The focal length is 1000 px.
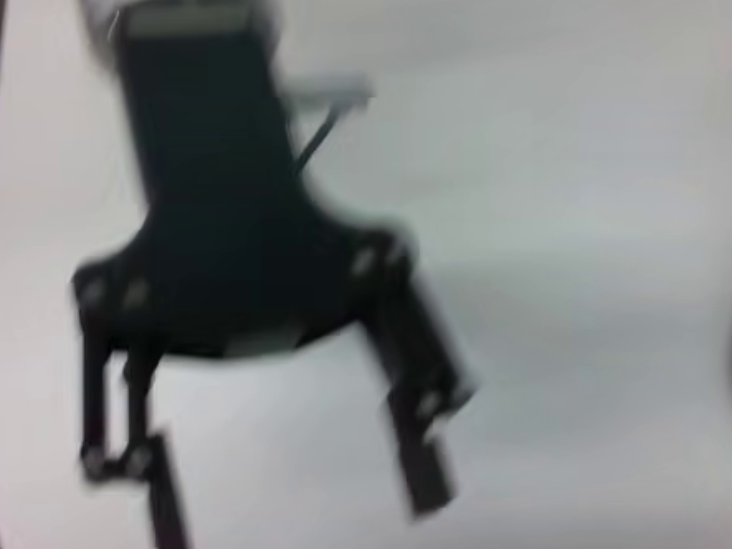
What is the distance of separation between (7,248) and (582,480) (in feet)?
0.963

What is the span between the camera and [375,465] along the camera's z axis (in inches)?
15.77

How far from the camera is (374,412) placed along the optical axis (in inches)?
16.36

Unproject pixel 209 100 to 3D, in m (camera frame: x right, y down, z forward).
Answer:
(-0.045, -0.050, 0.287)

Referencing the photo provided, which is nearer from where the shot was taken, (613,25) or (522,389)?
(522,389)

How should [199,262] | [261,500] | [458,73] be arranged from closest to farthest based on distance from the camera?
[199,262] < [261,500] < [458,73]

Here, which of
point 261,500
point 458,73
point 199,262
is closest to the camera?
point 199,262

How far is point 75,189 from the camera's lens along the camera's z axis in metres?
0.513

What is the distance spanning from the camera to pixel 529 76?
53.2cm

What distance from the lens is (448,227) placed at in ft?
1.551

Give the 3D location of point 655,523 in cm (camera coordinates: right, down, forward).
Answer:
(10.8, 9.3, 37.3)

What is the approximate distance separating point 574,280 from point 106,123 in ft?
0.869

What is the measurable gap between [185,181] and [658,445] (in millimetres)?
223

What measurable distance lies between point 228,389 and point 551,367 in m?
0.137

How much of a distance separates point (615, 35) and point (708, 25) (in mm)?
49

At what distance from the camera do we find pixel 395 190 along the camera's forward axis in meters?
0.491

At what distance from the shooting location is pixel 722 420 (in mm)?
396

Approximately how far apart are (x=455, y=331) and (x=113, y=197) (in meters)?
0.191

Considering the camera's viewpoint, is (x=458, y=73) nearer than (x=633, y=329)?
No

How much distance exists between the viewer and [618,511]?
1.239 feet

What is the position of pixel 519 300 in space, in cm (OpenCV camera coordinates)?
(6.8, 1.1, 44.3)

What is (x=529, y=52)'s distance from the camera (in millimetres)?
544

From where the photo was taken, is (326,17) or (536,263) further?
(326,17)
